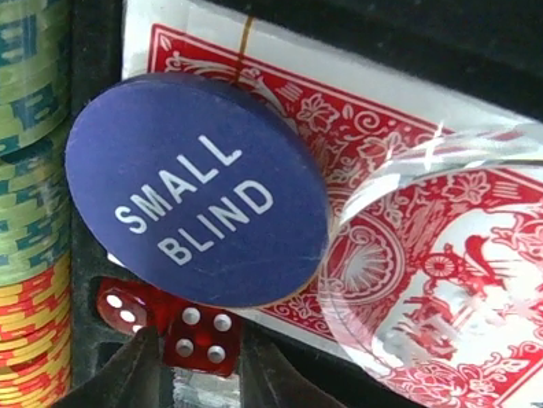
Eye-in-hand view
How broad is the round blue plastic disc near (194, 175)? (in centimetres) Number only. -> 4.7
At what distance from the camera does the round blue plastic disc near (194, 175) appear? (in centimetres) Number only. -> 9.6
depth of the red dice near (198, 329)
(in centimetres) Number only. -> 14.3
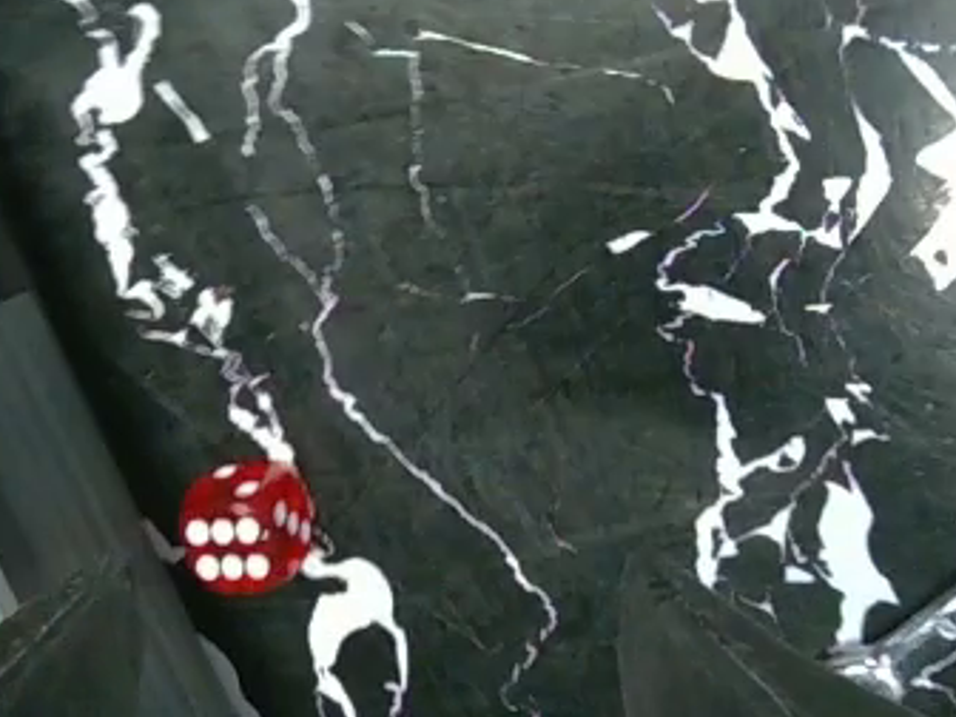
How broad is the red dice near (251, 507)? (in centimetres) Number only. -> 2.3
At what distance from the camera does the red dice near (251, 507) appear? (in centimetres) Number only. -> 21.0
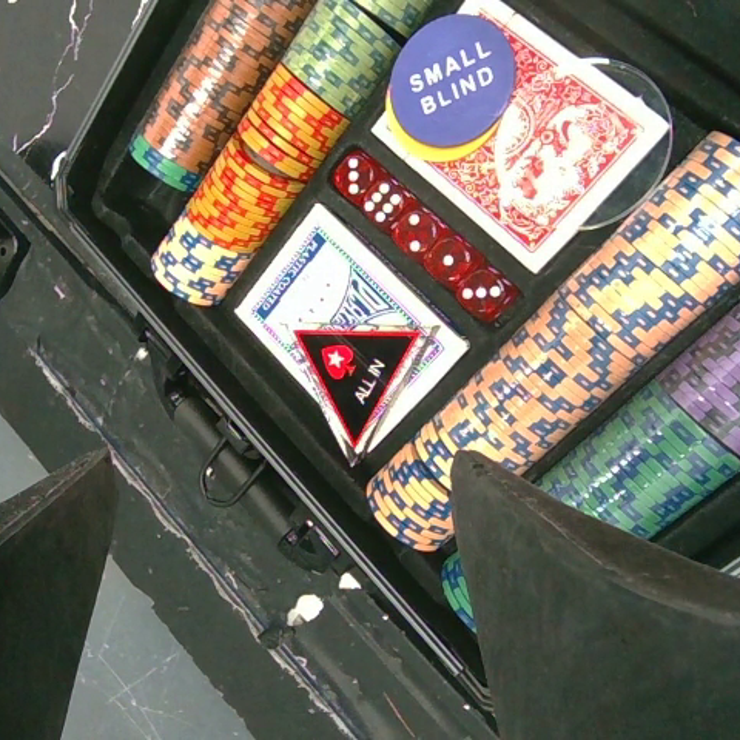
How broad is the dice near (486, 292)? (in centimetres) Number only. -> 2.0
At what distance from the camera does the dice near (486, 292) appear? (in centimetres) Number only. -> 26.1
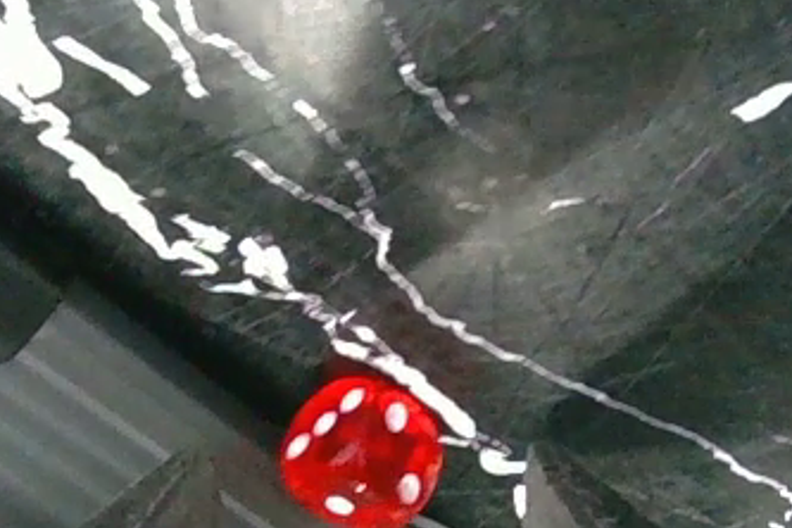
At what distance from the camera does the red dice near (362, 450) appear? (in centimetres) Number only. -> 15.3
